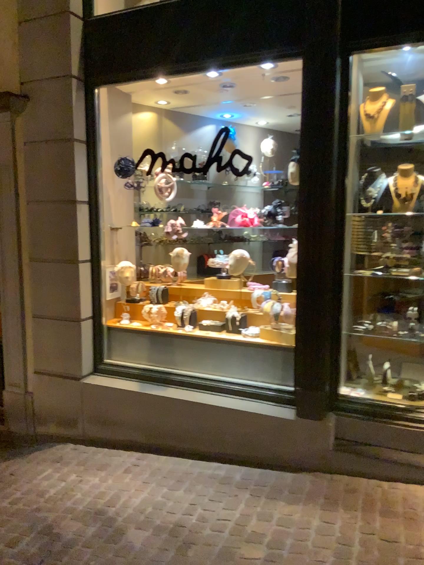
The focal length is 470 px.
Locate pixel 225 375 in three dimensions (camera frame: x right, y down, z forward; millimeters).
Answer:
(110, 770, 3637)

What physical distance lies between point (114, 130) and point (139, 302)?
5.17 ft

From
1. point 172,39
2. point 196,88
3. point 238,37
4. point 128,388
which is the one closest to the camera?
point 238,37

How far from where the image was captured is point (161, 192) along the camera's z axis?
4.02m

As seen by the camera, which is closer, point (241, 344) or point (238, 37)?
point (238, 37)

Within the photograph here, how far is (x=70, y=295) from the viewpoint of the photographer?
3836mm

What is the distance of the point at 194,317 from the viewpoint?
155 inches

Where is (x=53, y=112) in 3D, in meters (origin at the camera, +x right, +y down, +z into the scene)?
(-1.25, -1.30, 3.71)

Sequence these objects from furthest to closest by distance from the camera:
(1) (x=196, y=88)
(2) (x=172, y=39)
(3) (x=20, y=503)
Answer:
(1) (x=196, y=88) > (2) (x=172, y=39) > (3) (x=20, y=503)

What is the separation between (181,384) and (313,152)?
2.00 metres

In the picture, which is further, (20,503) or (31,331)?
(31,331)

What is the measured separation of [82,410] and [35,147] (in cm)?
220

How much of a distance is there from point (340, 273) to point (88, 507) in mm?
2182

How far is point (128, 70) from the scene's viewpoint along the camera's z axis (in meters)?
3.56

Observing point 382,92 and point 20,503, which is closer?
point 20,503

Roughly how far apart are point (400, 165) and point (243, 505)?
7.75ft

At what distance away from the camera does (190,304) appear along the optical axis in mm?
4129

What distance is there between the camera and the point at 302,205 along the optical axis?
9.84 feet

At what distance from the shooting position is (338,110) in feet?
9.77

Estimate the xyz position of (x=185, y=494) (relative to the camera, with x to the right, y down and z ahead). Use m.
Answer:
(-0.16, 1.35, 2.89)

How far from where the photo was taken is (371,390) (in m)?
3.33

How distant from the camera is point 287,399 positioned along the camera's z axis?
334cm

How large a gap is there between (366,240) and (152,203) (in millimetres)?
1992
